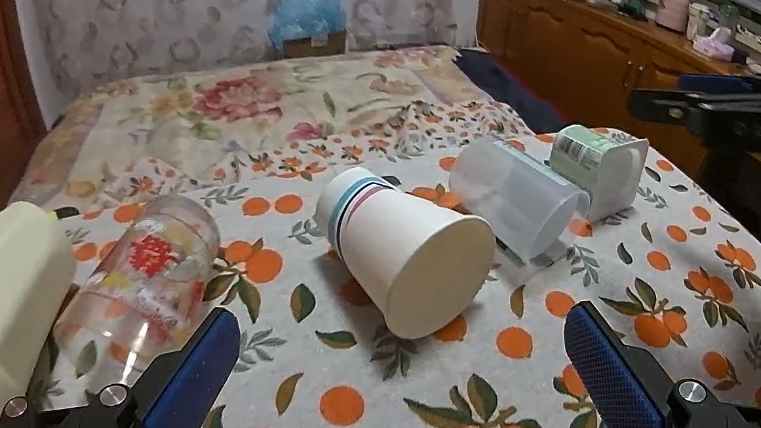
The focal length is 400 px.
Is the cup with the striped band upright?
No, it is lying on its side.

Please tell me how long the white paper cup located at (x=405, y=251) is.
Best guess, 0.099 metres.

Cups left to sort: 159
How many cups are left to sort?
159 cups

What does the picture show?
Several cups and containers lie on a cloth printed with oranges and leaves, with gripper fingers at the bottom edge and wooden cabinets behind.

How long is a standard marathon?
About 42.2 kilometres

